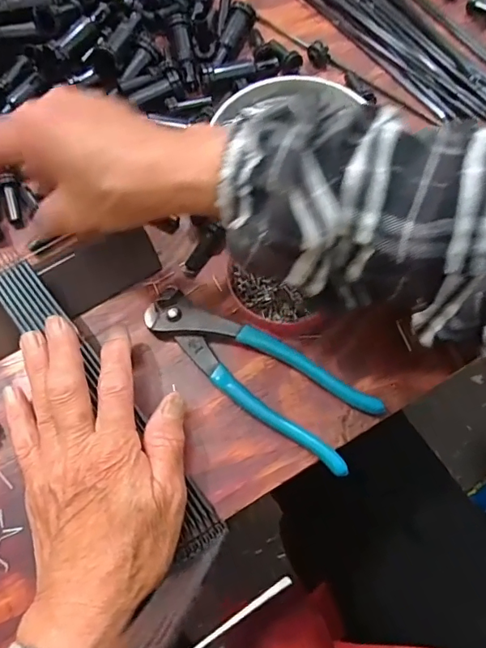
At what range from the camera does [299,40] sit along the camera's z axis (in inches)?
17.47

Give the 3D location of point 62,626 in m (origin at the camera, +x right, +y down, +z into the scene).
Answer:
(-0.087, 0.146, 0.244)

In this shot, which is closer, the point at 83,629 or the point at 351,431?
the point at 83,629

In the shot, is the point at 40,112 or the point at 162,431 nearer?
the point at 40,112

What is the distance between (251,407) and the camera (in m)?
0.319

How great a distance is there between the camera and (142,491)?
0.881 feet

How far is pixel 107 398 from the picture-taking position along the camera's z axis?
29.2 cm

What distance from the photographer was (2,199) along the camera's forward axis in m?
0.384

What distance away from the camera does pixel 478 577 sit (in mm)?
433

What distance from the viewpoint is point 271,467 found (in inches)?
12.28

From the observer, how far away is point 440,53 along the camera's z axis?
42.8cm

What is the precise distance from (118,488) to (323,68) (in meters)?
0.371

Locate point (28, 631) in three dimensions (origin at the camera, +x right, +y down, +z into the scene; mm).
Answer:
(-106, 152, 249)

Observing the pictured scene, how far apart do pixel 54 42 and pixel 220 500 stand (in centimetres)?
36.8

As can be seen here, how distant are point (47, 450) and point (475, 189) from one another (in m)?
0.260

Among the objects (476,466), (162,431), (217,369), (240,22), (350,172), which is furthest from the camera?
(476,466)

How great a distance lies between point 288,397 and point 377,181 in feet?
0.490

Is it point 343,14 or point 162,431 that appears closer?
point 162,431

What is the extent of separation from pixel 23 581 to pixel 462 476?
959 mm

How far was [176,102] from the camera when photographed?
15.89 inches

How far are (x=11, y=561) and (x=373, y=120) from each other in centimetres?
32.1

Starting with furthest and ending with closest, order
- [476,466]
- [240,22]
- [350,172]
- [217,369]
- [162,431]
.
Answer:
[476,466]
[240,22]
[217,369]
[162,431]
[350,172]

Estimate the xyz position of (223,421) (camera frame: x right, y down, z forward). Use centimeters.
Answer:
(-1.3, 6.3, 32.4)
